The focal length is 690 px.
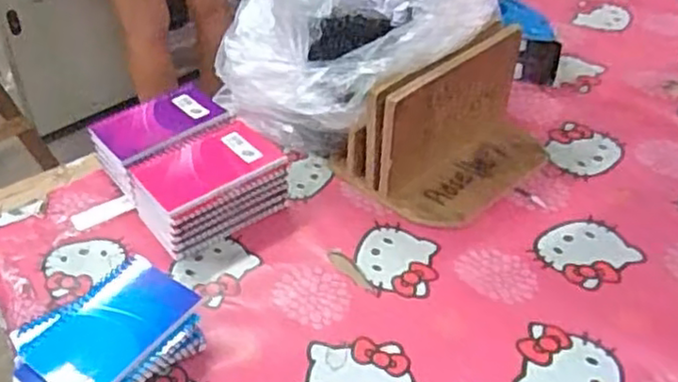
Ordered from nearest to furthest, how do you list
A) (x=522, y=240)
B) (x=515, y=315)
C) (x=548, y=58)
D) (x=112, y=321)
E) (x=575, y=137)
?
(x=112, y=321)
(x=515, y=315)
(x=522, y=240)
(x=575, y=137)
(x=548, y=58)

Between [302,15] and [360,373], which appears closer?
[360,373]

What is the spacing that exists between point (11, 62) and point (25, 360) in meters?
1.478

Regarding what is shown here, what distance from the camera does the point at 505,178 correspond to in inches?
28.50

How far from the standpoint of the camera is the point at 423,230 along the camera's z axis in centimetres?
67.8

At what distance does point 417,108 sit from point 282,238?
0.570ft

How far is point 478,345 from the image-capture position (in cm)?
57.9

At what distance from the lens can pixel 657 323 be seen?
1.987ft

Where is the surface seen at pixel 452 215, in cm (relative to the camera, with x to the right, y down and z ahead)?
(10.4, 2.3, 68.9)

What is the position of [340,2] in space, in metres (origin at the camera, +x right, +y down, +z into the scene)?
(-0.002, -0.219, 0.809)

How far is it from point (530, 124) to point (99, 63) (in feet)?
4.601

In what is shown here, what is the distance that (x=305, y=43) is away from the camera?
75.3cm

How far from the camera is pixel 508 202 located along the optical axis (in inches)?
27.78

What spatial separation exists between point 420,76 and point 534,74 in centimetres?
28.0

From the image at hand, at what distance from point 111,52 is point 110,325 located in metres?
1.463

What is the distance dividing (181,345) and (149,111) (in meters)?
0.285

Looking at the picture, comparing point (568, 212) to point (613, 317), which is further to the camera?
point (568, 212)

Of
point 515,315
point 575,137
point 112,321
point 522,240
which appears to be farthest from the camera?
point 575,137

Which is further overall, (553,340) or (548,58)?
(548,58)

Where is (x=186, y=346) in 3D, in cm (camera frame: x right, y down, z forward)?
(-12.4, 12.6, 54.4)

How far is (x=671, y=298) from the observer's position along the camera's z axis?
625mm

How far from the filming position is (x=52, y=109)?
1.958 meters

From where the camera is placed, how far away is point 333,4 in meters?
0.815
